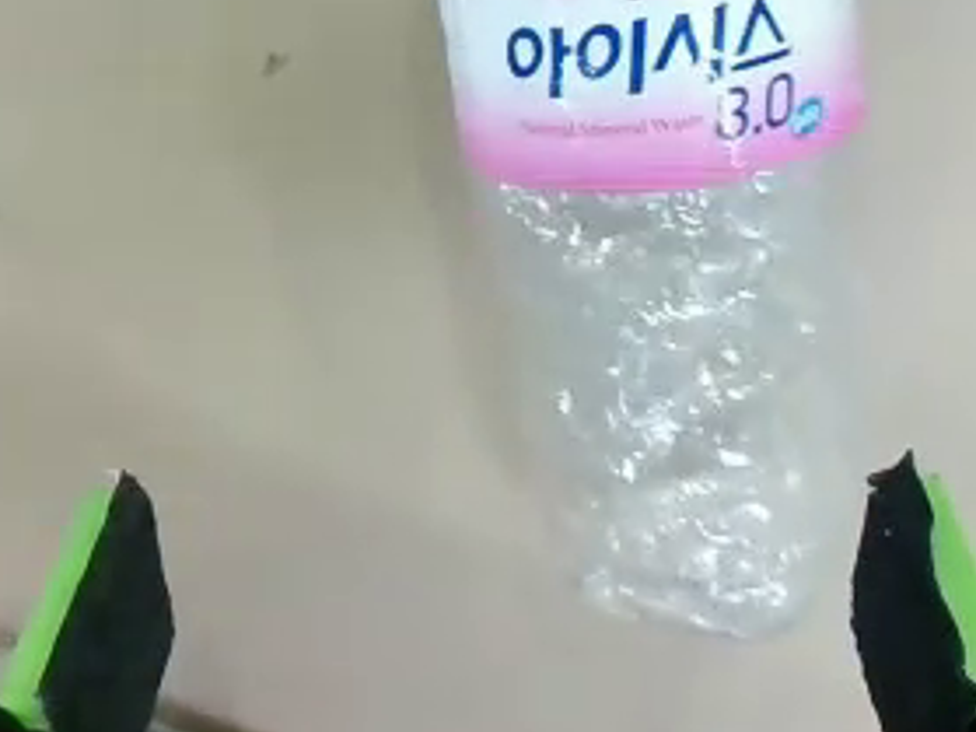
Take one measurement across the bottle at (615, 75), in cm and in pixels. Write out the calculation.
Actual span ~ 5.3 cm
Edges: (456, 99), (854, 40)
Span in pixels = sqrt((854 - 456)**2 + (99 - 40)**2) = 402 px
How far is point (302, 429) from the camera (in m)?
0.23
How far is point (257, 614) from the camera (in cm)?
23.9
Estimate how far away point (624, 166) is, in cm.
16.0
